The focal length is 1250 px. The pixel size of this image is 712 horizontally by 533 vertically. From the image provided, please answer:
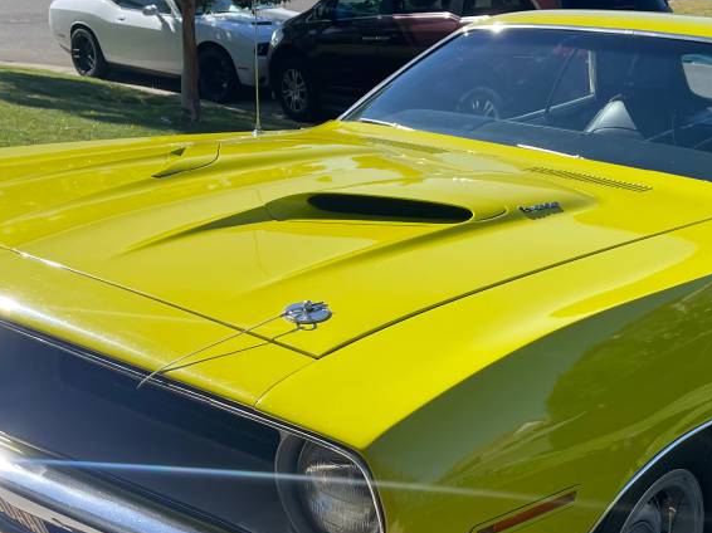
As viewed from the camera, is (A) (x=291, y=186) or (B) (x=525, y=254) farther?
(A) (x=291, y=186)

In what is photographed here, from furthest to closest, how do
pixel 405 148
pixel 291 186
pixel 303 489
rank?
1. pixel 405 148
2. pixel 291 186
3. pixel 303 489

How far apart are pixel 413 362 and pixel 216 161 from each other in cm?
172

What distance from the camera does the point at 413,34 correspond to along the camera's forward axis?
36.8 feet

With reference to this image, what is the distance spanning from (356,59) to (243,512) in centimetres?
937

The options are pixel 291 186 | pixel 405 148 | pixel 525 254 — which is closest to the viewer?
pixel 525 254

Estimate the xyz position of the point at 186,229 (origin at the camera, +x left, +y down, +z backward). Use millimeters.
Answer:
(408, -88, -3092)

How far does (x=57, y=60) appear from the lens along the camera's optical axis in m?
17.0

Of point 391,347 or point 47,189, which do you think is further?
point 47,189

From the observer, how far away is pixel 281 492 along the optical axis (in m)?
2.39

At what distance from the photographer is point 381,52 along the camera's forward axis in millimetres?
11389

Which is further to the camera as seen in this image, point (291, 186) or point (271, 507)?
point (291, 186)

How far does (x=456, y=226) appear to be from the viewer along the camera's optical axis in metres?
3.08

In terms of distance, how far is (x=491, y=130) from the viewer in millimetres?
4208

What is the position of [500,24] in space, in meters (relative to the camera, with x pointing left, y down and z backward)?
(-0.53, -0.88, -4.62)

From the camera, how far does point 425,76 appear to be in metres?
4.63

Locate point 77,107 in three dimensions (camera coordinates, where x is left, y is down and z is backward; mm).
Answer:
(2570, -1463, -11977)

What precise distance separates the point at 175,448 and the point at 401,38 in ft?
29.3

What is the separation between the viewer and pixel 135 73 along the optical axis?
588 inches

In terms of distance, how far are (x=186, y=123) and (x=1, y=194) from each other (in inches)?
328

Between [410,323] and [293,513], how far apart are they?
0.43 metres

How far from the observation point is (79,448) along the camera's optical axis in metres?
2.74

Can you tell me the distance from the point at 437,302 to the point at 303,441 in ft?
1.43
